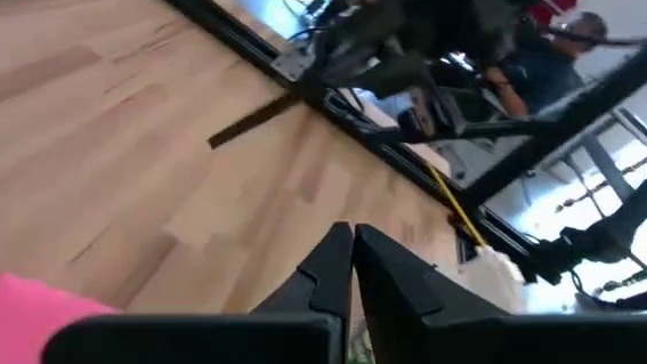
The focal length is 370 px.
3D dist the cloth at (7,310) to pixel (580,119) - 682 millimetres
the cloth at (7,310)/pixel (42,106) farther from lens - pixel (42,106)
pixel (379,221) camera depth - 578 millimetres
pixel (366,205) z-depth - 587 millimetres
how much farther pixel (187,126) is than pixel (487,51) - 173 millimetres
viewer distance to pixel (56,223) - 306 millimetres
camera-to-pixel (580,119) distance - 541 millimetres
